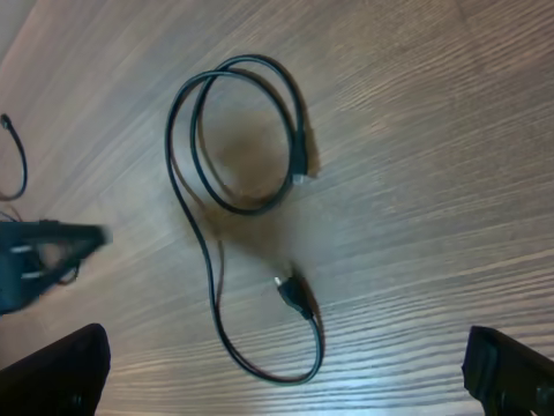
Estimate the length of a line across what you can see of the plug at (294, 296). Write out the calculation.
True size ≈ 4.2 cm
Opposite edges: (286, 279), (306, 319)
Size in the image = sqrt((306 - 286)^2 + (319 - 279)^2) = 45 px
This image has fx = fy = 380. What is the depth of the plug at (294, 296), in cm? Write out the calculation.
Depth = focal length * true size / size in the image = 380 * 4.2 / 45 = 35.5 cm
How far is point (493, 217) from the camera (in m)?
0.263
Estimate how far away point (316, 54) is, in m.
0.311
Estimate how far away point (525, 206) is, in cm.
25.2
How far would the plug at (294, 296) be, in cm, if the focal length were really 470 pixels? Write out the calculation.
Depth = focal length * true size / size in the image = 470 * 4.2 / 45 = 43.9 cm
